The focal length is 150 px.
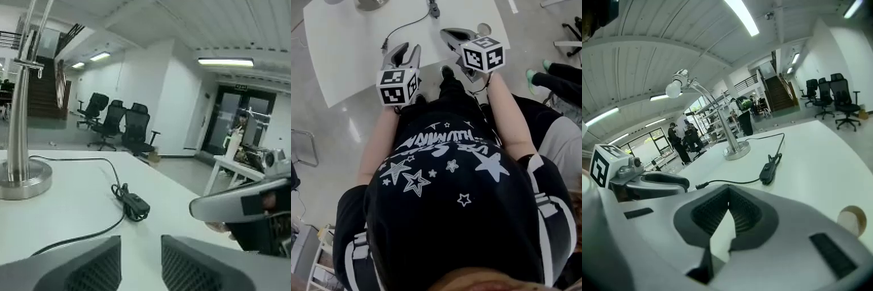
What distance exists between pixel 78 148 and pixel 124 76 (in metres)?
2.463

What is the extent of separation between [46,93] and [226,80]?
579.0 centimetres

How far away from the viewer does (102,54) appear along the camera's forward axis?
419.6cm

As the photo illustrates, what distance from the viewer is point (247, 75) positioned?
12.193 ft

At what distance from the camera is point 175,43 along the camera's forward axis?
10.338ft

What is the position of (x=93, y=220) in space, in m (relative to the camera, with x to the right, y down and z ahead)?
(-0.090, 0.130, 0.241)

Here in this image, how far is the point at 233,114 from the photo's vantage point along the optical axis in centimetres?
447.1

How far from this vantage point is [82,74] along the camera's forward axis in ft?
20.217

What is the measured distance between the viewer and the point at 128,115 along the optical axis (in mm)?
2816

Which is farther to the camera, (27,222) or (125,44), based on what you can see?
(125,44)

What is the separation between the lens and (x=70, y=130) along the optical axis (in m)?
3.930

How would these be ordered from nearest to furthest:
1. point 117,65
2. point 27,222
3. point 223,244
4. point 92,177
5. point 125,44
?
point 27,222
point 223,244
point 92,177
point 125,44
point 117,65

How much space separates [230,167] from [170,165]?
2.295m

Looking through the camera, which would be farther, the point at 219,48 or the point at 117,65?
the point at 117,65

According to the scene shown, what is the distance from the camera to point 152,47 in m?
3.528

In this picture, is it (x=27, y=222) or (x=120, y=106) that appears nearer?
(x=27, y=222)

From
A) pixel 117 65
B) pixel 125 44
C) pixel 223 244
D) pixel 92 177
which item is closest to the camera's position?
pixel 223 244

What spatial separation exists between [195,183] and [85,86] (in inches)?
219.87

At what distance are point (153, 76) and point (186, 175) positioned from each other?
2.345m

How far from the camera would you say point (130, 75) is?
4073mm

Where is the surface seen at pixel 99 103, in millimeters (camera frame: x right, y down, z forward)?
(-1307, -1223, 4277)

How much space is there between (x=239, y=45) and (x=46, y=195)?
151.71 inches

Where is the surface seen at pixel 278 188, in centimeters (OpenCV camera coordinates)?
(12.7, 3.8, 11.9)
